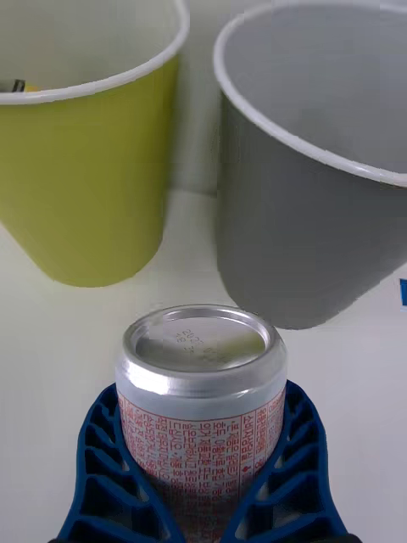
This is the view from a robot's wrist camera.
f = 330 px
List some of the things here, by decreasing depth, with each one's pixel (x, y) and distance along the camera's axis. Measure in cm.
1. yellow-green bucket: [85, 159], 20.6 cm
2. gray bucket: [313, 207], 18.2 cm

